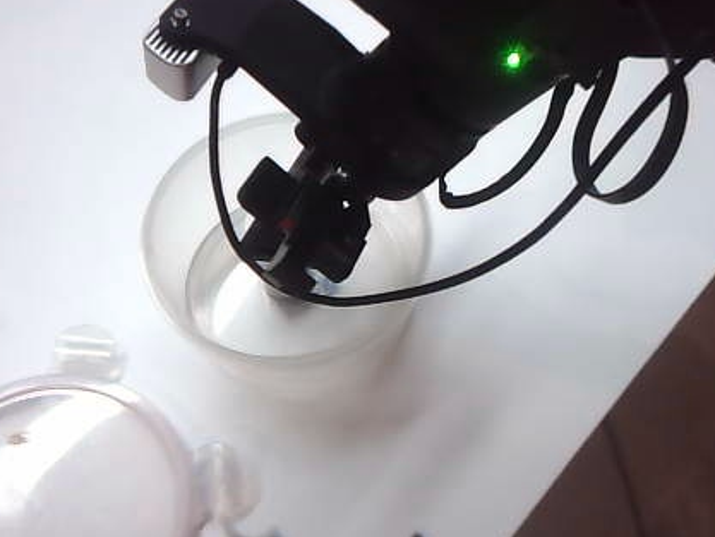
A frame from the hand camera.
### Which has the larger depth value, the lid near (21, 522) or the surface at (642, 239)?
The surface at (642, 239).

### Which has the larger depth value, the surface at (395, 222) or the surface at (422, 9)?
The surface at (395, 222).

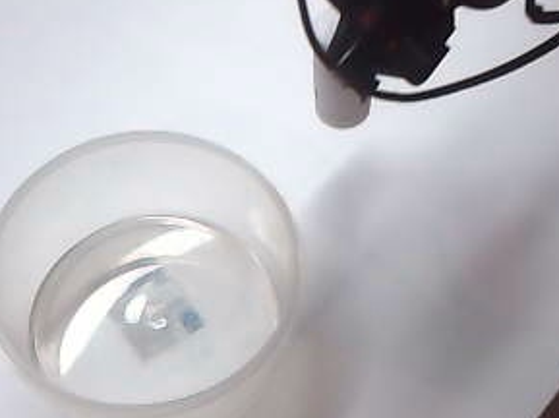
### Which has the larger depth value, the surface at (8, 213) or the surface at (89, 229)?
The surface at (89, 229).

